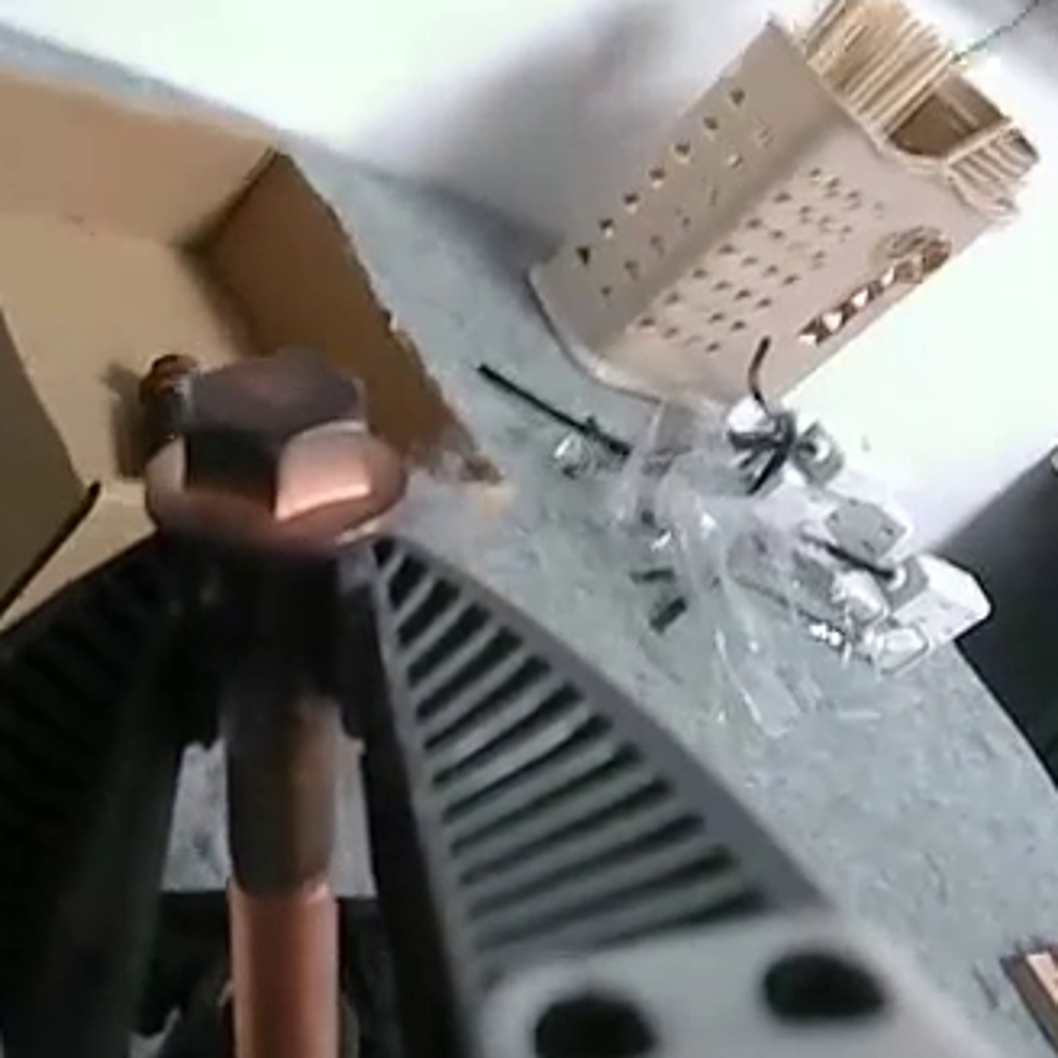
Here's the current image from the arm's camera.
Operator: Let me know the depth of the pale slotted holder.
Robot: About 591 mm.
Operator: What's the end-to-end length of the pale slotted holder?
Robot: About 208 mm.
